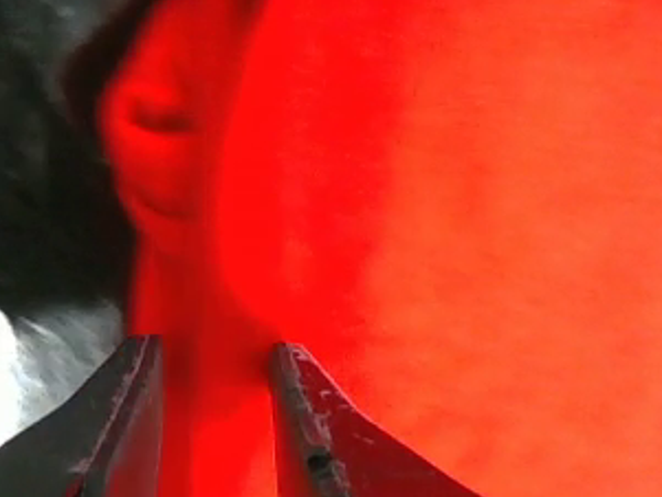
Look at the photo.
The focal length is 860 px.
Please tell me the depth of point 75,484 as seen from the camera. 8.2 cm
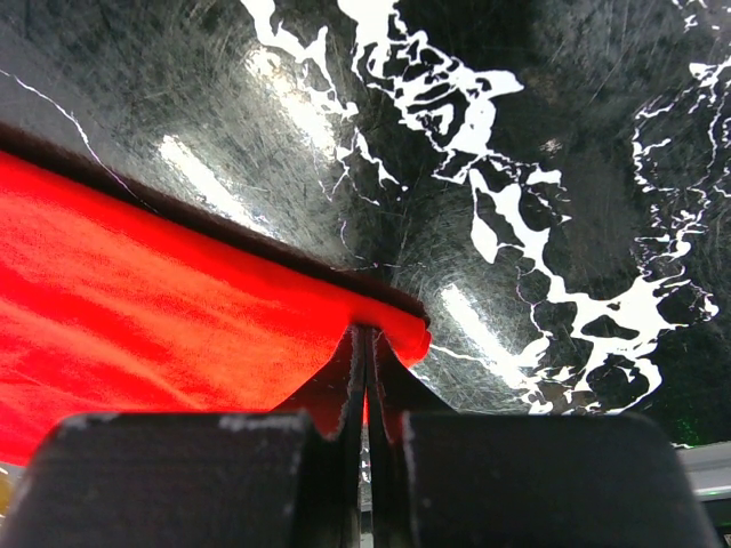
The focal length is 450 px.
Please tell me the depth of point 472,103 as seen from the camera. 9.8 cm
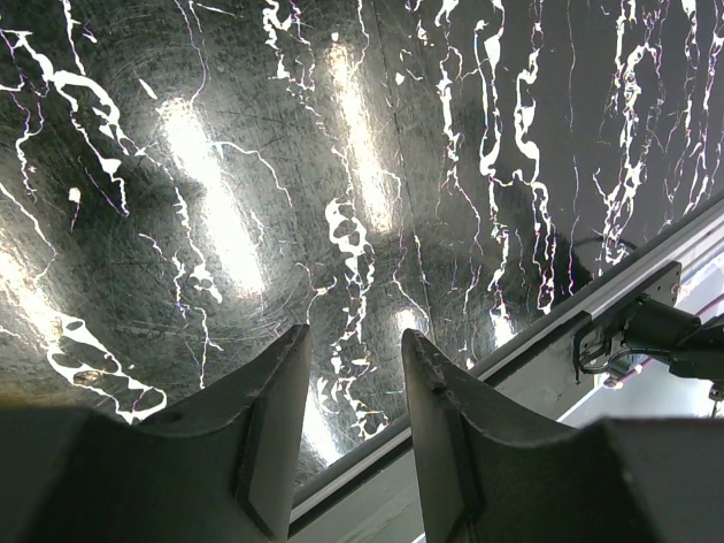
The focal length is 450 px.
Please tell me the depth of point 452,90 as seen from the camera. 29.7 cm
